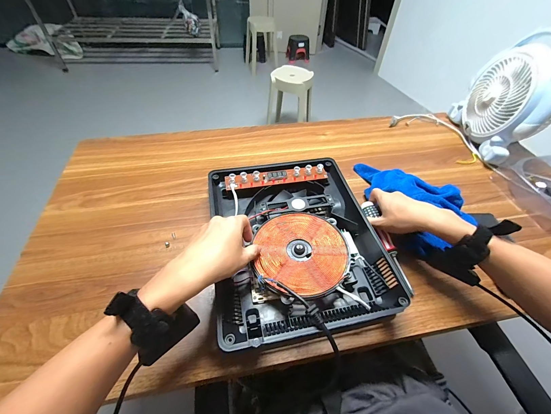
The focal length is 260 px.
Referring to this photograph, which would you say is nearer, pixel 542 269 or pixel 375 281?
pixel 542 269

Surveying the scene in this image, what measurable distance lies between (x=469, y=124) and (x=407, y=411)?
2.319 ft

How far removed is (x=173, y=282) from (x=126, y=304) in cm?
4.4

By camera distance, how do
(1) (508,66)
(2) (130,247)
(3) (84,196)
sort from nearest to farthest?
(2) (130,247), (3) (84,196), (1) (508,66)

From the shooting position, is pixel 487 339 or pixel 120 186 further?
pixel 120 186

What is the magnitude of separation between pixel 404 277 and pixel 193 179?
1.527 ft

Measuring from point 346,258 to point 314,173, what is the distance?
20.4 centimetres

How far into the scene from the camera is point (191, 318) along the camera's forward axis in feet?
1.04

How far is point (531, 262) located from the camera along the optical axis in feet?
1.07

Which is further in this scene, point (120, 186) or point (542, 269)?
point (120, 186)

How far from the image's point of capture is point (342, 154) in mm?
682

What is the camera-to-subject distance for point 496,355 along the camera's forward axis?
466 millimetres

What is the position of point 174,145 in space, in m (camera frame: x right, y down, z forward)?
(-0.261, -0.160, 0.677)

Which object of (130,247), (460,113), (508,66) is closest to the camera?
(130,247)

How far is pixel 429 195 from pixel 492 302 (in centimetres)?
20.0

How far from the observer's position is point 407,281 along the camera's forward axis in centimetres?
43.5

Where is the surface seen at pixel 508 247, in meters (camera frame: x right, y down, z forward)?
(0.306, 0.053, 0.343)

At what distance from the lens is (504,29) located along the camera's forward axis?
134.1 centimetres

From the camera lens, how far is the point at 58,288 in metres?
0.42

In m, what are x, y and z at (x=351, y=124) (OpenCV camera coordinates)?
(0.225, -0.242, 0.770)

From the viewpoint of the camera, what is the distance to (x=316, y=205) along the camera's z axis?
0.49 meters

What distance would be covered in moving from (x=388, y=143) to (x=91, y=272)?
73.2 centimetres

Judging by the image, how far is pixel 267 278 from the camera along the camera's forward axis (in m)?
0.37
